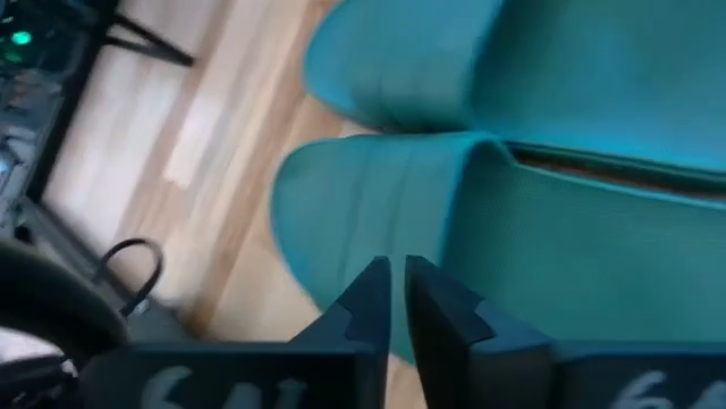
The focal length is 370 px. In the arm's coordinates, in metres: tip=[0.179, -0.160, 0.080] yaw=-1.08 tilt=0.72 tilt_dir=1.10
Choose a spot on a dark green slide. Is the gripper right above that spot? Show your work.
Dark green slide: at (591, 253)
Where the gripper would land: (456, 278)
Error right in the picture ≈ 0.056 m
Error up in the picture ≈ 0.009 m
Picture right, in the arm's axes = (cos(yaw), sin(yaw)) = (cos(-1.08), sin(-1.08)) = (0.471, -0.882)
Picture up, in the arm's axes = (-sin(yaw), cos(yaw)) = (0.882, 0.471)
Move = error right × picture right + error up × picture up = 0.056 × (0.471, -0.882) + 0.009 × (0.882, 0.471) = (0.034, -0.045) m
Goal = tip + move = (0.179, -0.160) + (0.034, -0.045) = (0.213, -0.205) m
Length of the move = √(0.034² + (-0.045)²) = 0.056 m
Lined up (within 0.02 m)? 0.056 ≥ 0.02, so no
